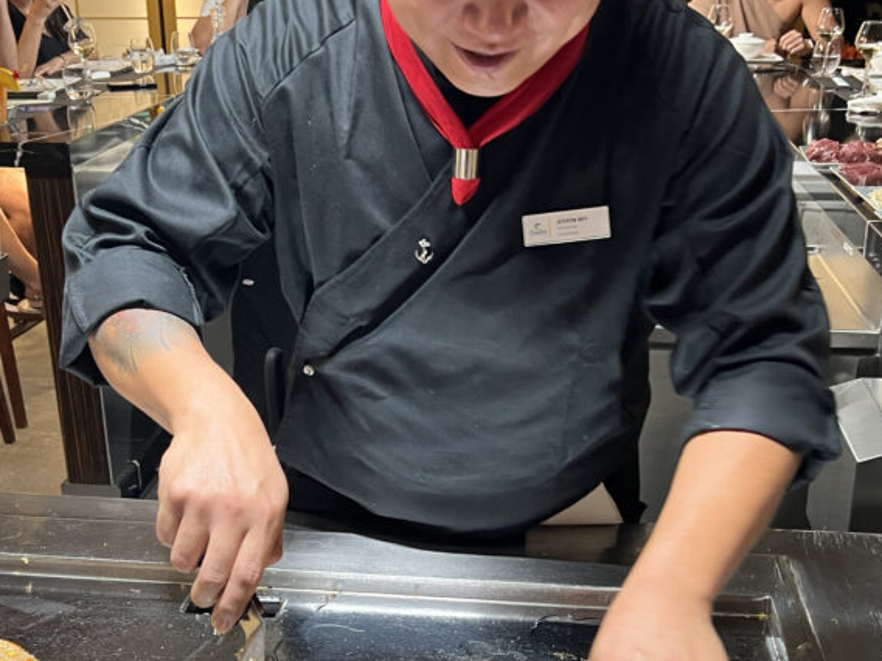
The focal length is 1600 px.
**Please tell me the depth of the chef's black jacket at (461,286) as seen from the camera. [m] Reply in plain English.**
From the look of it, the chef's black jacket at (461,286) is 1.38m from the camera.

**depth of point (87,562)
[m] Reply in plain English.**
Measured from the camera, point (87,562) is 1.42m away.

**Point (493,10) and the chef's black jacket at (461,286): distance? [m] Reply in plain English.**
Point (493,10) and the chef's black jacket at (461,286) are 0.27m apart.

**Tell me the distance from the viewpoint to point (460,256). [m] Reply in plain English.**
Along the camera's viewing axis, point (460,256) is 1.37m out.

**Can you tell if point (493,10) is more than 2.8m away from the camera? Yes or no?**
No.

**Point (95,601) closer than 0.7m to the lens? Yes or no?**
No.

